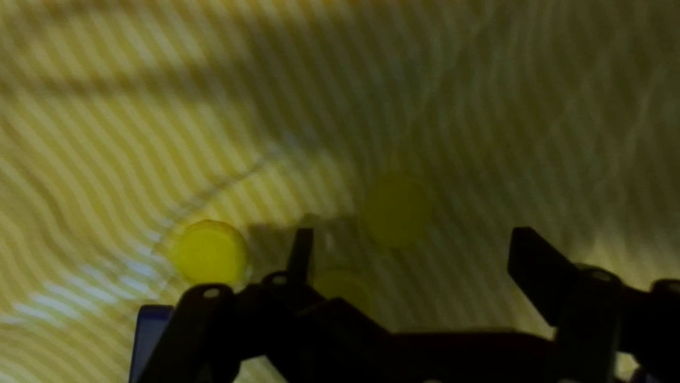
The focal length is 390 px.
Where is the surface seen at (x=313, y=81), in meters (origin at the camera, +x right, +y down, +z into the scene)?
(-0.011, -0.044, 0.150)

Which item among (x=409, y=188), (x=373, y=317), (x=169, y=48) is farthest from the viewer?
(x=373, y=317)

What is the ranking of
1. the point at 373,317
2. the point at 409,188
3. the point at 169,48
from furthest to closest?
the point at 373,317 → the point at 409,188 → the point at 169,48

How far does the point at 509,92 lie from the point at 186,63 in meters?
0.12

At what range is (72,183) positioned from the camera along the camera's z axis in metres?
0.16

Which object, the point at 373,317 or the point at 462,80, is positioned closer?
the point at 462,80

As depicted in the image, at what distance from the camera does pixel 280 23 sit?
144 millimetres

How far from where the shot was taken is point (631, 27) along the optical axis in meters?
0.14

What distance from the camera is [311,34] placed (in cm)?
14.5

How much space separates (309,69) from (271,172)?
0.04m

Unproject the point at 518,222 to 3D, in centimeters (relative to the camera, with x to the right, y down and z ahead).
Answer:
(7.8, 1.2, 17.2)

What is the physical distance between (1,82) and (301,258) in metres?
0.13

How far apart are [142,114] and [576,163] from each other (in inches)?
6.95

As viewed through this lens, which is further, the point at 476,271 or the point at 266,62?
the point at 476,271

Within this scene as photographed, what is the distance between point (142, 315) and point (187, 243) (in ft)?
0.15

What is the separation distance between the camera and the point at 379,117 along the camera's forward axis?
156mm

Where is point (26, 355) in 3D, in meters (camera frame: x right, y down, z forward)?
(-0.147, 0.075, 0.181)

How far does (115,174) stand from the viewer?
15.8 cm

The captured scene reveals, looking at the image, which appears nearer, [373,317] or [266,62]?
[266,62]

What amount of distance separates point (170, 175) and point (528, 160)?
14.8 centimetres

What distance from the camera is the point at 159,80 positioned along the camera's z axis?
0.15 metres

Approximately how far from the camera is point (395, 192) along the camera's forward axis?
16.8cm

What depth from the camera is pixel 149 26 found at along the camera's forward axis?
0.469 feet
